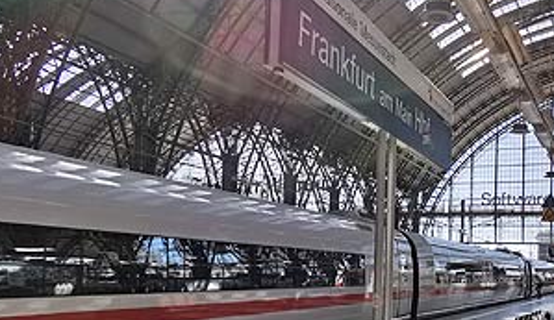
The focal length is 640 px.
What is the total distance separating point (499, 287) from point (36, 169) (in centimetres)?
2878

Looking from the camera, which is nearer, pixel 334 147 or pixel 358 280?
pixel 358 280

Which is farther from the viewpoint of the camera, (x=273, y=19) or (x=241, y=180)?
(x=241, y=180)

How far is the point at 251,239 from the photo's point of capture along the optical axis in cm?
1264

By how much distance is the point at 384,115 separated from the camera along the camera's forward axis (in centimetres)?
427

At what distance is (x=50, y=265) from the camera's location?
8.51 metres

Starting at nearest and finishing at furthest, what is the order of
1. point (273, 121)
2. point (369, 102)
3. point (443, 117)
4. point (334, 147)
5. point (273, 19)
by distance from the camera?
point (273, 19)
point (369, 102)
point (443, 117)
point (273, 121)
point (334, 147)

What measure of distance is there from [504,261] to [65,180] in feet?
98.8

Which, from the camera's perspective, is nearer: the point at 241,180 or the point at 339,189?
the point at 241,180

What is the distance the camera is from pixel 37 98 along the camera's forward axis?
111 ft

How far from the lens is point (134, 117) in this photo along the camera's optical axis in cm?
2443

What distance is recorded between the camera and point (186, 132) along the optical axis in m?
40.0

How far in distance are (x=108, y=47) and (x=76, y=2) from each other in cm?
313

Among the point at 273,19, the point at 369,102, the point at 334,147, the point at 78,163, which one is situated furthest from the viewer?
the point at 334,147

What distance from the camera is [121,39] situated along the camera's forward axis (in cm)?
2516

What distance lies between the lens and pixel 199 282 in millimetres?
11031

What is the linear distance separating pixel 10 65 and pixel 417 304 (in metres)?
13.7

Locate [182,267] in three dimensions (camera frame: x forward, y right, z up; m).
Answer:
(10.73, -1.48, -1.77)

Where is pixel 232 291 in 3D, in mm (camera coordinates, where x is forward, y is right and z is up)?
(11791, -769, -2406)

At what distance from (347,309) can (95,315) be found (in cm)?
830

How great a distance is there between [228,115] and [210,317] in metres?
20.4

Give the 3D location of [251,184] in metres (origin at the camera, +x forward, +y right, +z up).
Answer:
(35.44, -1.25, -1.37)

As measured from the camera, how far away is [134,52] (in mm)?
25733
